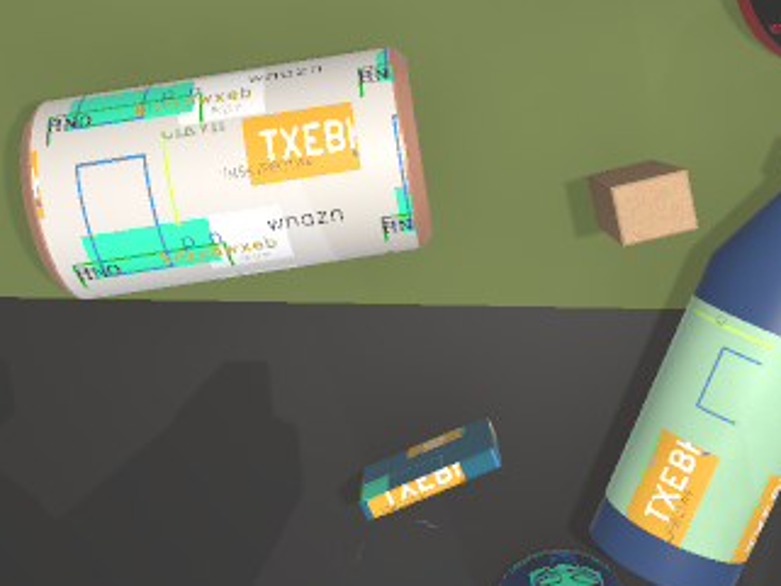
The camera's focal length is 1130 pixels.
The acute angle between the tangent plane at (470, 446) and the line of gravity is 1 degree.
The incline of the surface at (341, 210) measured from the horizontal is 26 degrees.
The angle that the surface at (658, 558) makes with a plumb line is 69 degrees.
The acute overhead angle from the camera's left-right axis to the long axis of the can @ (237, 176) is 9 degrees.
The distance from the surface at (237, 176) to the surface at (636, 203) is 4.9 in.
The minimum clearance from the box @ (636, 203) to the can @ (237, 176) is 2.3 in.
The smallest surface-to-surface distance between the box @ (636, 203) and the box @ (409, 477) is 3.2 in.
